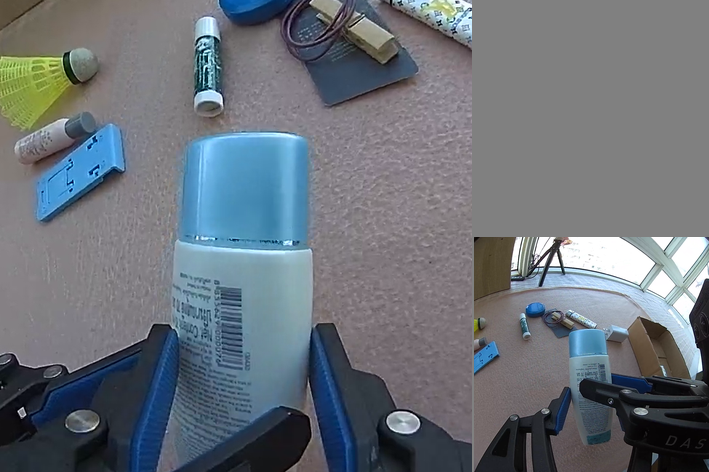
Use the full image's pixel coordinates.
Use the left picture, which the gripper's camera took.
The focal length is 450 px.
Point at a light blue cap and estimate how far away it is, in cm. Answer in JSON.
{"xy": [246, 192], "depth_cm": 11.0}
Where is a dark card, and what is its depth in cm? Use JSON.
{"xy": [356, 75], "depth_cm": 21.0}
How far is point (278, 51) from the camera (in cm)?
24.2
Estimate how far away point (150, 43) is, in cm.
30.1
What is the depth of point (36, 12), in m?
0.440
